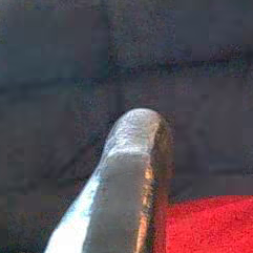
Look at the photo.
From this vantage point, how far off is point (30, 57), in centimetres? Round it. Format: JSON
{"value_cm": 73}
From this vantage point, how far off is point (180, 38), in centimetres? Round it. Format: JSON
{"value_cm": 64}
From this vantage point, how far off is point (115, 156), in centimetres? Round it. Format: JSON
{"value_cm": 7}
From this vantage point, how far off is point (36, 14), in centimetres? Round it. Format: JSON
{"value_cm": 70}
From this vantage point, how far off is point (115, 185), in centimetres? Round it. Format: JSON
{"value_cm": 7}
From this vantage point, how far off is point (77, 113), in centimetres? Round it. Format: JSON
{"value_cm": 73}
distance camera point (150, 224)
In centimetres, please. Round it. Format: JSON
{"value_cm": 6}
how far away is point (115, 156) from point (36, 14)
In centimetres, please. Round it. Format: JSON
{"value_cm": 67}
